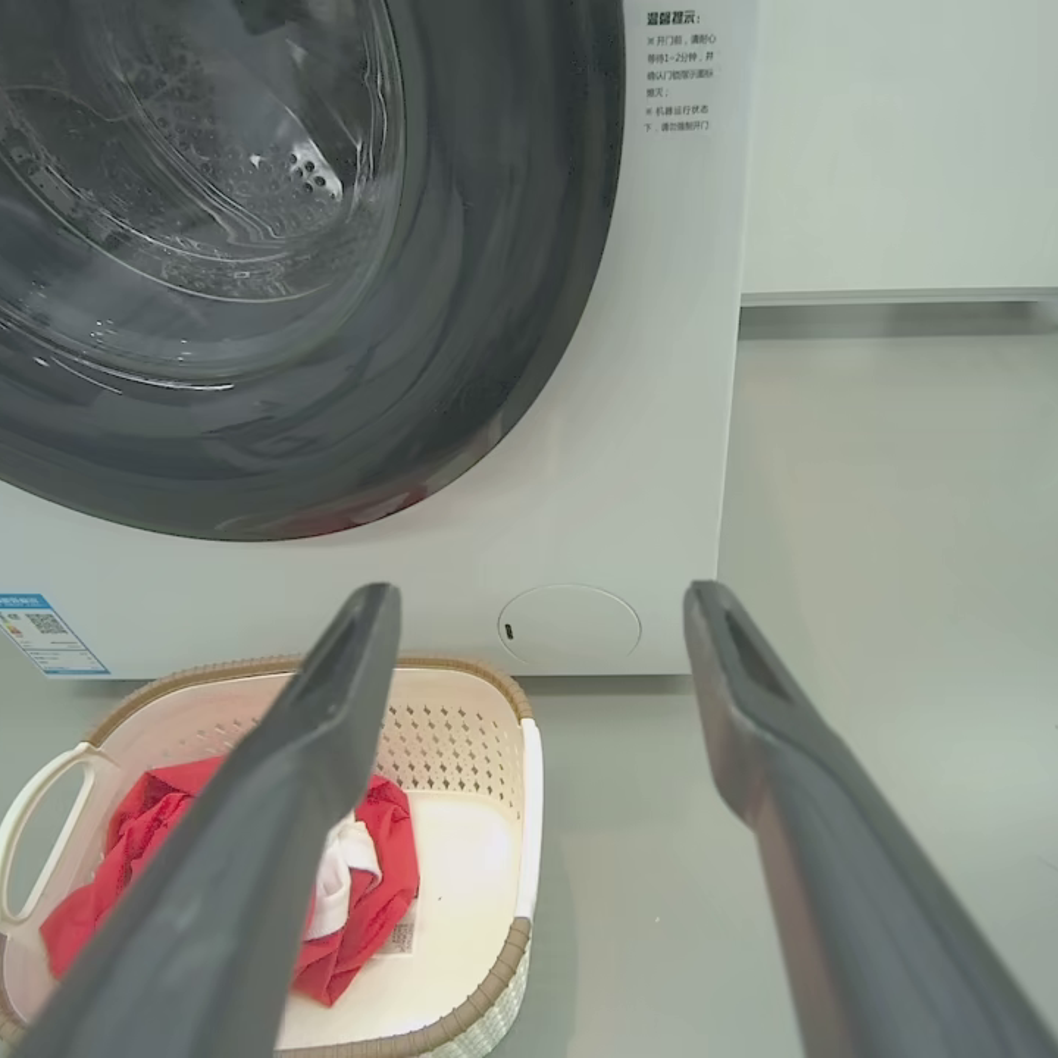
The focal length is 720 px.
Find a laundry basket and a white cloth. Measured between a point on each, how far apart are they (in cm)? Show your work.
Laundry basket: at (479, 776), depth ≈ 49.6 cm
White cloth: at (348, 857), depth ≈ 45.7 cm
Difference across the image ≈ 8.9 cm
Depth difference = 49.6 − 45.7 = 3.9 cm
Straight-line distance = √(difference across the image² + depth difference²) = √(8.9² + 3.9²) = 9.7 cm
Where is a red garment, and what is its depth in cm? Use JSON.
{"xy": [159, 798], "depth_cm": 45.3}
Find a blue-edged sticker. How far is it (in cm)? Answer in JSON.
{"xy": [28, 619], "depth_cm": 58.5}
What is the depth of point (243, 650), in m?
0.595
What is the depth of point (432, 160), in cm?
34.4
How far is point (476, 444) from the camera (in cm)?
42.8
